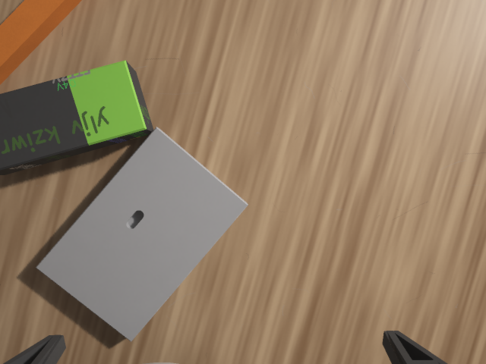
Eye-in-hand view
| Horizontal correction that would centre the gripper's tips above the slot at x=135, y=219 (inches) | 2.0 in |
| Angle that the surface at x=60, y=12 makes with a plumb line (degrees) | 0° |
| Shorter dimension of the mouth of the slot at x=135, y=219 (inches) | 0.2 in |
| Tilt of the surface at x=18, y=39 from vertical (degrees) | 90° |
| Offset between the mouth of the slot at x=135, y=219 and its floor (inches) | 0.2 in |
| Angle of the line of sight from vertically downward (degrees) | 5° |
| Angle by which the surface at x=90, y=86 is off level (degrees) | 0° |
